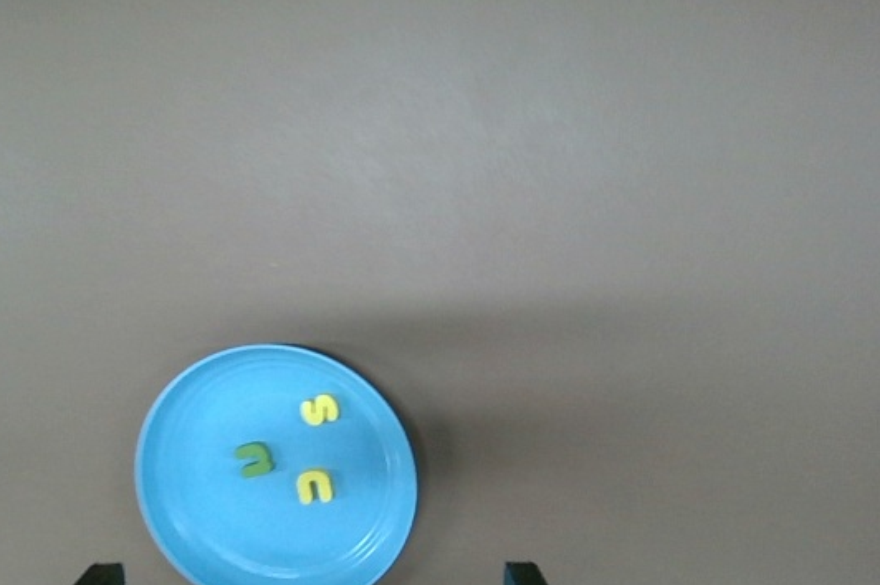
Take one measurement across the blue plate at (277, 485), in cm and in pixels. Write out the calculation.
Real size: about 19.6 cm
Edges: (136, 480), (416, 480)
Apparent size = 416 - 136 = 280 px
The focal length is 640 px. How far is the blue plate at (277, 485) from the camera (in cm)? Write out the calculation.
Distance from the camera = focal length * real size / apparent size = 640 * 19.6 / 280 = 44.8 cm
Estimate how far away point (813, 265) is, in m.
0.398
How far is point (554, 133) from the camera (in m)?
0.402
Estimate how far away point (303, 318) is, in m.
0.442
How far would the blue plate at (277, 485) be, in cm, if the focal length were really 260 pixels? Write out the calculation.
Distance from the camera = focal length * real size / apparent size = 260 * 19.6 / 280 = 18.2 cm
